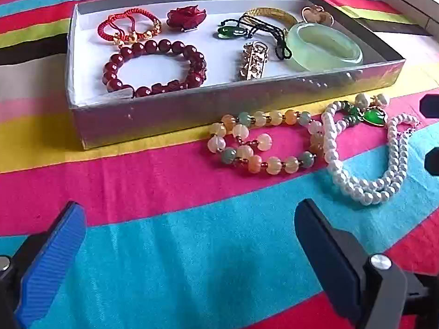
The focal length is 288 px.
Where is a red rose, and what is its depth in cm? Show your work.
Position in the image: (187, 16)
Edge pixels: (166, 22), (206, 15)
Size in the image = √((206 − 166)² + (22 − 15)²) = 41 px
True size ≈ 3.8 cm
Depth = focal length × true size / size in the image = 288 × 3.8 / 41 = 26.7 cm
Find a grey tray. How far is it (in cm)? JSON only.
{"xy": [238, 101], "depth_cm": 17.5}
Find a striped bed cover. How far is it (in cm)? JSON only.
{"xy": [145, 268], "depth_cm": 11.7}
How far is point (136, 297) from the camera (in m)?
0.107
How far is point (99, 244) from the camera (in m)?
0.123
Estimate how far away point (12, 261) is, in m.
0.069
